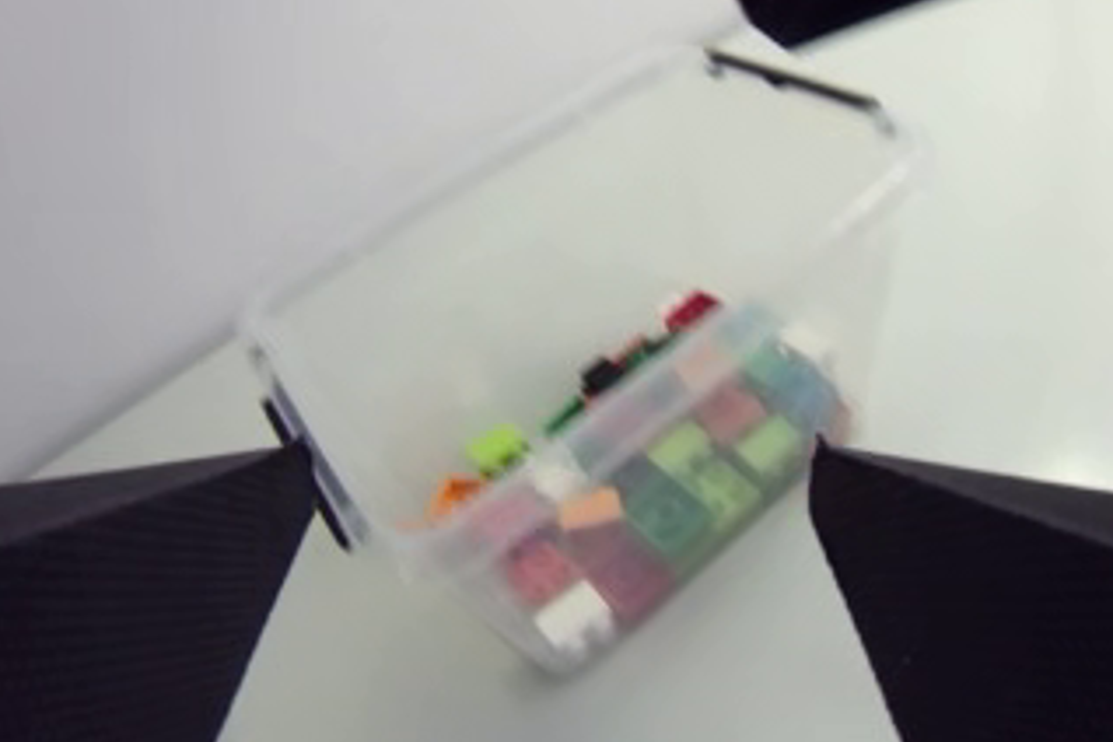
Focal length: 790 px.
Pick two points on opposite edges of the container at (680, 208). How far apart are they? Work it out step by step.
Real size ≈ 23.0 cm
Edges: (500, 146), (747, 528)
Size in the image = √((747 - 500)² + (528 - 146)²) = 455 px
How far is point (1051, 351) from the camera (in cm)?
41.1
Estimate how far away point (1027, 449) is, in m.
0.369
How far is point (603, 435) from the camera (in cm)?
24.7
